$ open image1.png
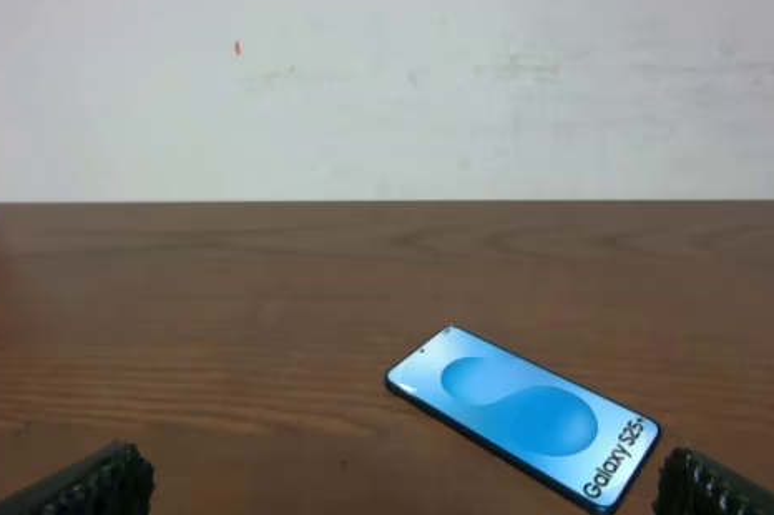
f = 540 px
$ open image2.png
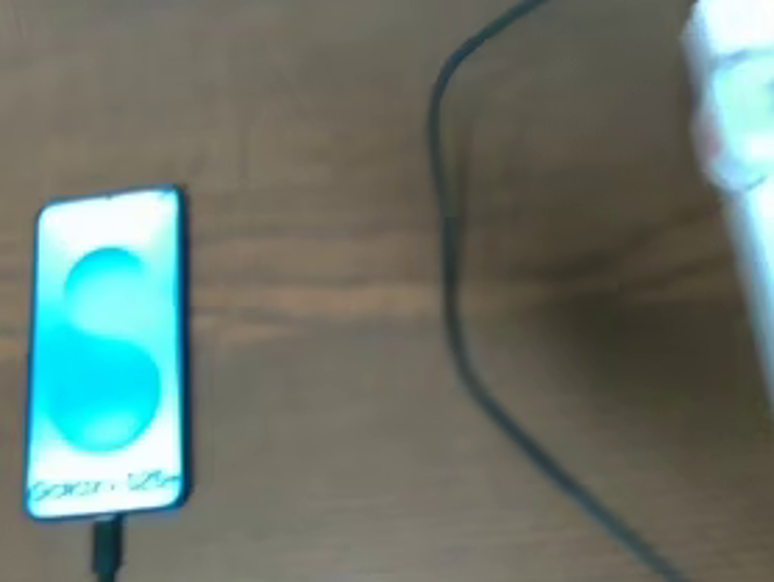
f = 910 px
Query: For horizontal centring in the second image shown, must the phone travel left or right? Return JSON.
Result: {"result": "right"}
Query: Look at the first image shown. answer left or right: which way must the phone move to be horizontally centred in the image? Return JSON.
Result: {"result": "left"}
